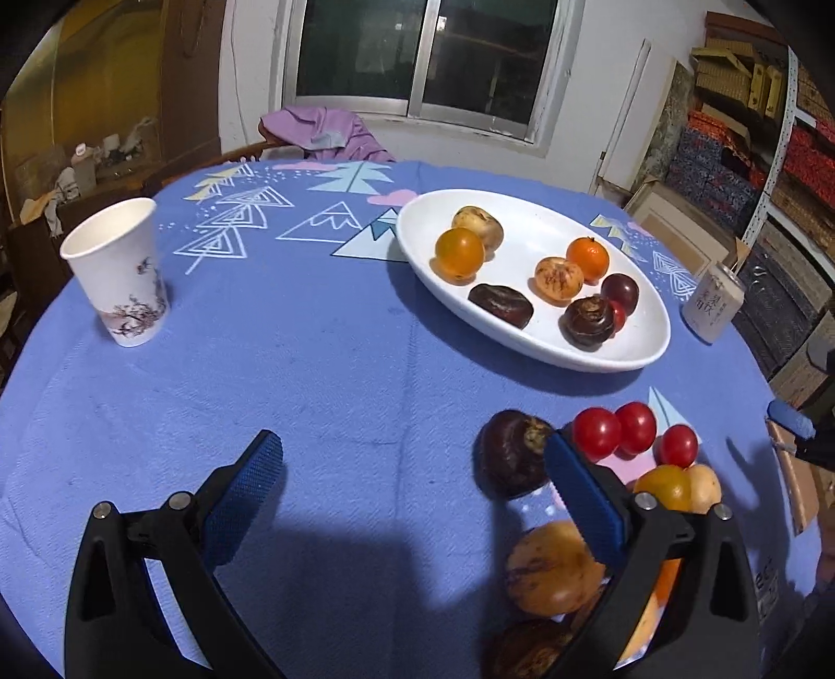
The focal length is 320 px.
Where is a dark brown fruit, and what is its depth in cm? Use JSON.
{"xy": [509, 305], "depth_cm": 18.8}
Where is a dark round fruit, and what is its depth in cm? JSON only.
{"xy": [621, 288], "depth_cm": 22.8}
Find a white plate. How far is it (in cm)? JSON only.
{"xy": [537, 232], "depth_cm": 33.0}
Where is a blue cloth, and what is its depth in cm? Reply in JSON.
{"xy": [366, 569], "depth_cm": 10.9}
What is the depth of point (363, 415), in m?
0.162
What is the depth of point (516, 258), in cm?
28.8
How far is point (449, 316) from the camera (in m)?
0.225
